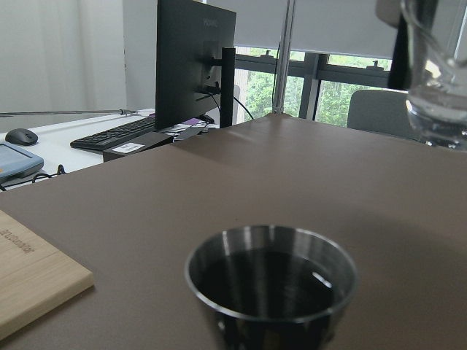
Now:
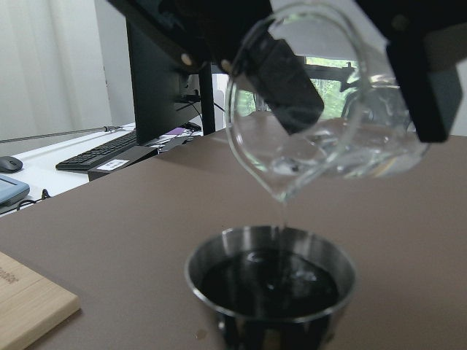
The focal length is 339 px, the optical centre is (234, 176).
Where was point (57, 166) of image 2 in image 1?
[71, 144]
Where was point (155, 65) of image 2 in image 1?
[180, 53]
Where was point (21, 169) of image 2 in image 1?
[36, 143]
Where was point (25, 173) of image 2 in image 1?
[40, 147]
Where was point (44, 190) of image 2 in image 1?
[60, 166]
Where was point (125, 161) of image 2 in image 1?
[140, 145]
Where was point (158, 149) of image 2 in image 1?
[173, 137]
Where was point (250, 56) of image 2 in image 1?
moved
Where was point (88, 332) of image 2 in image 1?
[100, 309]
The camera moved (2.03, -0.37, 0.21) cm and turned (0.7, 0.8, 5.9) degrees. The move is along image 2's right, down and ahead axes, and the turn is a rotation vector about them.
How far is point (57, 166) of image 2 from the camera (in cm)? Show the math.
Same point in image 1: (71, 144)
Lens distortion: small
Without the rotation = (71, 144) rotated by (-0.7, -0.8, -5.9) degrees = (63, 165)
Parallax in x = 63 - 57 = 6 px, too small to triangulate
Estimated depth ≈ 107.5 cm
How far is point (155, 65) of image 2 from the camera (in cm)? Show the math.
Same point in image 1: (180, 53)
Lens distortion: small
Without the rotation = (180, 53) rotated by (-0.7, -0.8, -5.9) degrees = (163, 64)
Parallax in x = 163 - 155 = 8 px, too small to triangulate
Estimated depth ≈ 88.2 cm
